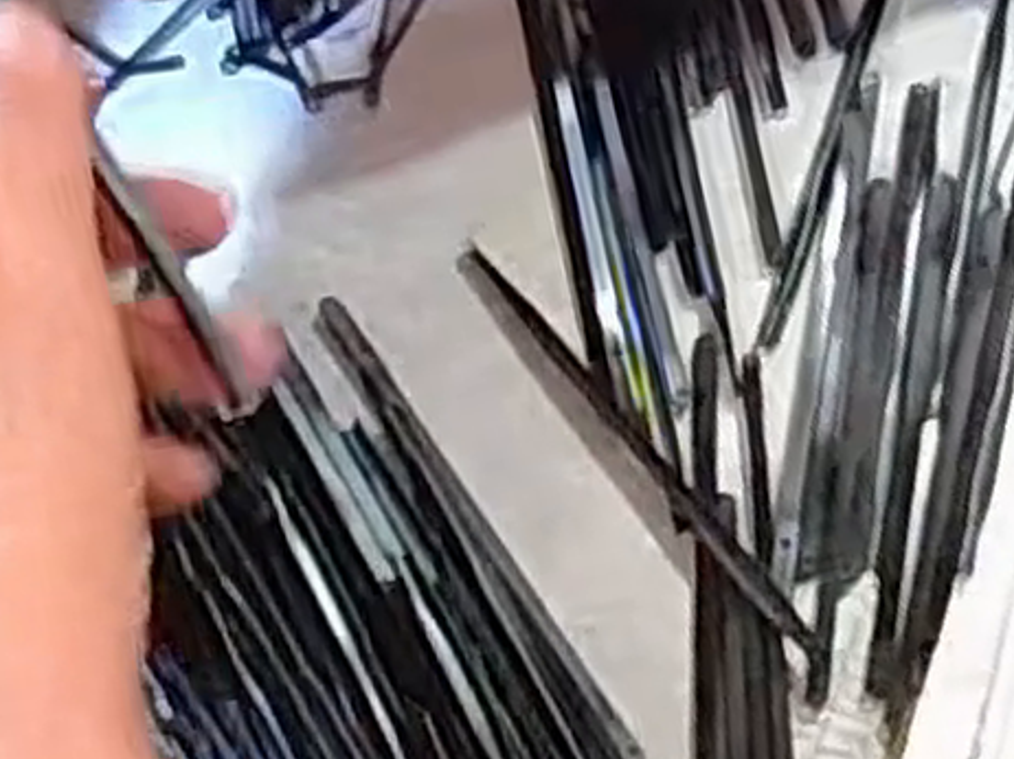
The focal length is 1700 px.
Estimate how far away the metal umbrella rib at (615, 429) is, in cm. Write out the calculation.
Opposite edges: (459, 265), (811, 640)
Real size: about 8.7 cm
Size in pixels = sqrt((811 - 459)^2 + (640 - 265)^2) = 514 px
Distance from the camera = focal length * real size / size in pixels = 1700 * 8.7 / 514 = 28.8 cm
